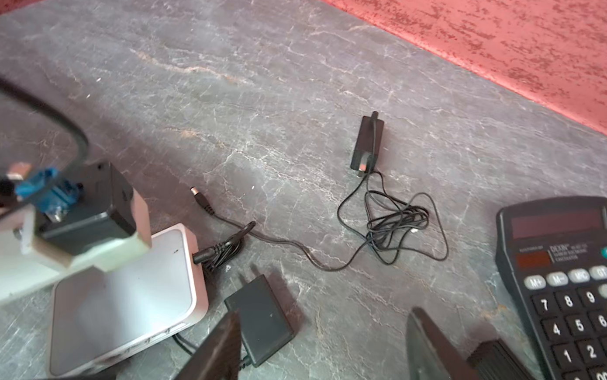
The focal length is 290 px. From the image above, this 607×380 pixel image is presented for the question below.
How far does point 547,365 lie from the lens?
8.95 inches

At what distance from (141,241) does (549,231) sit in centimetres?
32.6

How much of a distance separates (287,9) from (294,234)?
396 millimetres

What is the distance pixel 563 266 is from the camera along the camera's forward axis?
0.253 meters

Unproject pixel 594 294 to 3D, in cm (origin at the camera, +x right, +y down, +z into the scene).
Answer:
(24.7, 8.2, 24.5)

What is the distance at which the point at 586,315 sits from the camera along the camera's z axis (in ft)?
0.787

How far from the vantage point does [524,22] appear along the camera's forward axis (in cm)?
36.2

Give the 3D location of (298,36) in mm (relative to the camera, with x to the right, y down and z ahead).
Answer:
(-7, -233, 457)

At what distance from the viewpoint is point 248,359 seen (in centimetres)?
22.8

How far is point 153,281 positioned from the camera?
9.26 inches

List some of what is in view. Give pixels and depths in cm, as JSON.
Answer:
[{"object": "table", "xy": [268, 64], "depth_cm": 41.9}, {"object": "plug", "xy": [206, 257], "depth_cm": 25.5}]

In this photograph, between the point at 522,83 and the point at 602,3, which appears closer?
the point at 602,3

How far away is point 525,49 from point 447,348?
18.43 inches

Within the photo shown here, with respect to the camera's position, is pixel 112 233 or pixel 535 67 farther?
pixel 535 67

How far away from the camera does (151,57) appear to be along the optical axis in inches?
16.46

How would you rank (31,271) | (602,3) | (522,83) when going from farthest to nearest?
(522,83)
(602,3)
(31,271)

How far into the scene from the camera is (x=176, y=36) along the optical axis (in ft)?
1.462

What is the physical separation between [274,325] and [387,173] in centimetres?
18.9
